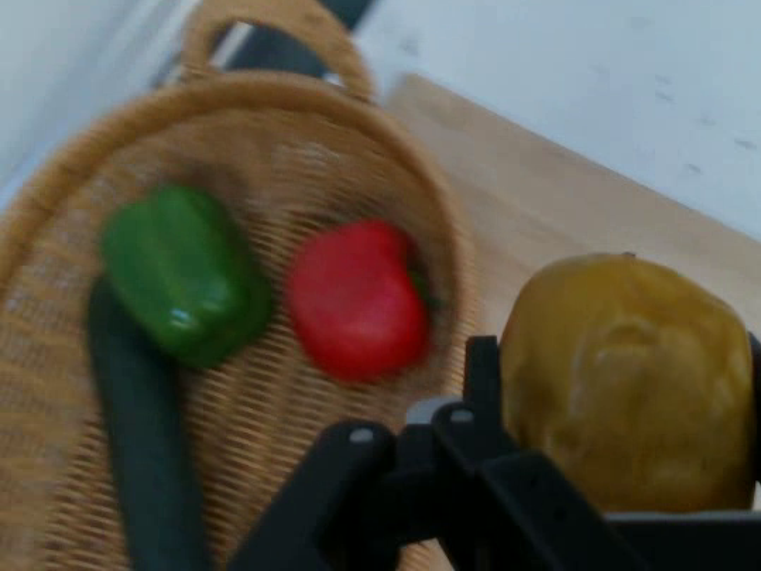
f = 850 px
After turning this image a quarter turn clockwise, is the yellow-brown potato near (x=628, y=380) below or above the dark green cucumber near (x=134, y=445)? -> below
If the green pepper near (x=185, y=272) tows the yellow-brown potato near (x=628, y=380) behind it, which way is the pair heading in the image, left or right? -> left
If both were identical tools, which would look smaller to this wrist camera, the yellow-brown potato near (x=628, y=380) or the green pepper near (x=185, y=272)? -> the green pepper
If one arm comes in from the left edge of the photo and another from the right, which arm is nearer to the dark green cucumber near (x=134, y=445), right or left? -> left
To back away from the green pepper near (x=185, y=272), should the gripper move toward the right or left side of the image? -> right
